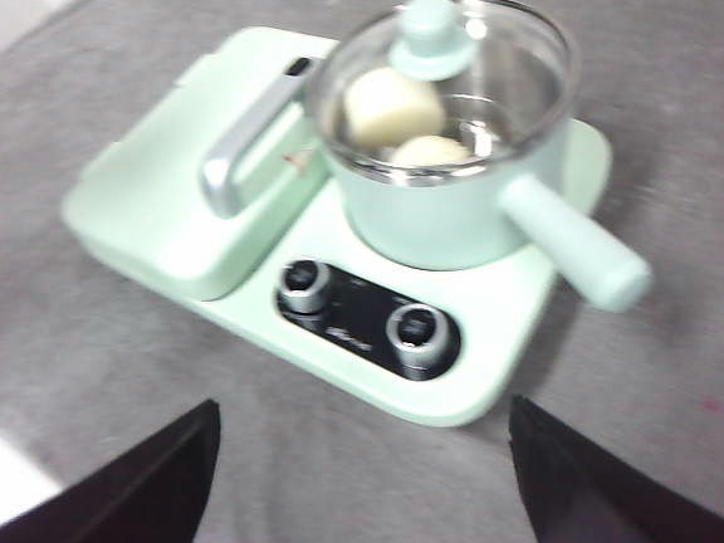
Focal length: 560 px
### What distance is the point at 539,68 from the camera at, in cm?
Roughly 34.4 cm.

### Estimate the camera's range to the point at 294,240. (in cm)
Its depth is about 40.6 cm.

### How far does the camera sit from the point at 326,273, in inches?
Somewhere near 14.2 in.

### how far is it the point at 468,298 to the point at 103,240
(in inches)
It comes to 10.2 in.

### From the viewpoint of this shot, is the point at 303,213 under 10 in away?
nope

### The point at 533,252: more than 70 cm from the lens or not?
nope

